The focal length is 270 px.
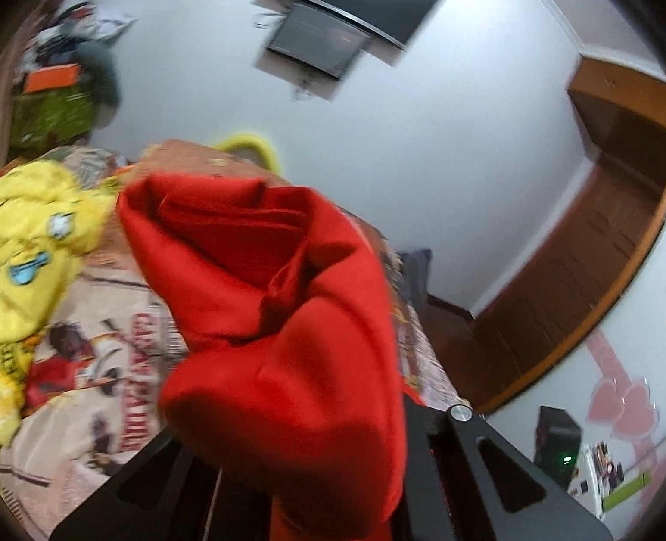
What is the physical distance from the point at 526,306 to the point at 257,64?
90.78 inches

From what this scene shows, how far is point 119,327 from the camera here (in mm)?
287

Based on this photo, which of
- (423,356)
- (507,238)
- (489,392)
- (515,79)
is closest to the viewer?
(423,356)

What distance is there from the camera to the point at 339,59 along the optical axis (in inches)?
34.61

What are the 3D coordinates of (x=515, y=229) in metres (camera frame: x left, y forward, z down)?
(-1.391, 1.646, -0.310)

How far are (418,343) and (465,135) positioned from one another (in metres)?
1.239

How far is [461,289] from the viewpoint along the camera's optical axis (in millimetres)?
1962

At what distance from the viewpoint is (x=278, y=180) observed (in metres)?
0.635

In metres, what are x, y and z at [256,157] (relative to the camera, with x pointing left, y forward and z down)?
(0.374, 1.179, -0.554)

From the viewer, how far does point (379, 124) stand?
1155 mm

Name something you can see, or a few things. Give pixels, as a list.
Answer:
- screen (321, 37)
- yellow printed garment (24, 253)
- bunched red cloth (287, 339)
- wooden wardrobe (588, 261)

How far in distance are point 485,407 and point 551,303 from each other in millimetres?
991

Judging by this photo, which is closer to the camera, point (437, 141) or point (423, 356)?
point (423, 356)

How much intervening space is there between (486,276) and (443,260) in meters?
0.514

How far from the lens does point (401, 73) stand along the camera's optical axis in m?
0.987

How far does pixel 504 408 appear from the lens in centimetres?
100.1

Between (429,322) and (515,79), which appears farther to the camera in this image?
(429,322)

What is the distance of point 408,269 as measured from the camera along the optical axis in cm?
151.5
